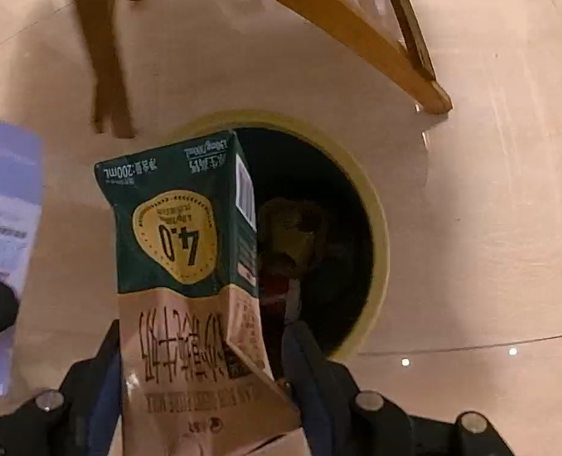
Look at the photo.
Prompt: Is it the case that the green milk carton @ <189, 277> is closer to the camera than the point at <418, 26>?
Response: Yes

Prompt: Tell me the distance from the camera to the point at <130, 447>.
Response: 8.1 cm

Prompt: Find which of the point at <463, 173> and the point at <137, 126> lies farther from the camera.
Response: The point at <137, 126>

Prompt: Please estimate how far the point at <130, 447> lies from the point at <463, 173>.
Response: 51.0 cm

Prompt: Which has the lower depth value, the point at <364, 88> or the point at <295, 370>?
Response: The point at <295, 370>

